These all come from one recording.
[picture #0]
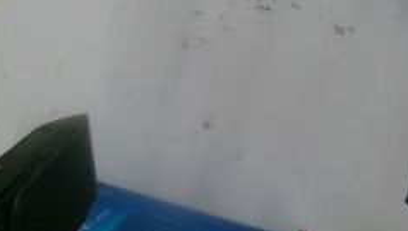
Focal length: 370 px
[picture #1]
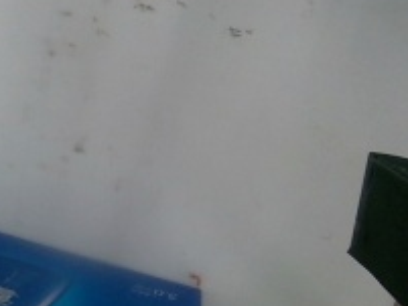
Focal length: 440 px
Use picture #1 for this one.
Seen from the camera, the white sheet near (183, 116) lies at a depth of 33.0 cm.
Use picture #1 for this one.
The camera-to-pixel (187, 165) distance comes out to 33.5 cm.
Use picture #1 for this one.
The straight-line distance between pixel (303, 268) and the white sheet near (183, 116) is 14.5 cm.
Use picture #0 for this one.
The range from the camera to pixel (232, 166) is 34.8 cm.
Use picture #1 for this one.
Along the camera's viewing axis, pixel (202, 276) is 34.5 cm out.
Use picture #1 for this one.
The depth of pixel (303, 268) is 34.6 cm.
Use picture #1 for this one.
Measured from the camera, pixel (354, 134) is 33.6 cm away.
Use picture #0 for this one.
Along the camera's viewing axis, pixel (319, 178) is 33.4 cm out.
